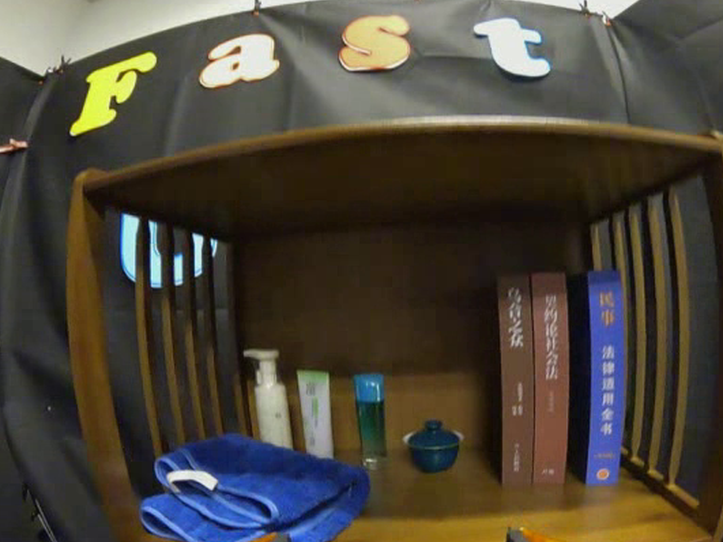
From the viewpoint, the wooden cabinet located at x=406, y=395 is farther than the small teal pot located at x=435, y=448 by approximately 14.0 centimetres.
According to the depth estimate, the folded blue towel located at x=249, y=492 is 34.0 centimetres from the camera.
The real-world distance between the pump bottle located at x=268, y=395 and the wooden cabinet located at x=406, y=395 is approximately 20.2 centimetres.
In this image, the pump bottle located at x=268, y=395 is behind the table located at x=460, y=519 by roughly 20.9 centimetres.
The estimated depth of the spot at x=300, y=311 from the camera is 67.7 centimetres.
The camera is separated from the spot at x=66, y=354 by 105.3 centimetres.
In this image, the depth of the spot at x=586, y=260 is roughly 61.5 centimetres.
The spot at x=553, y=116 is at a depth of 106.7 centimetres.
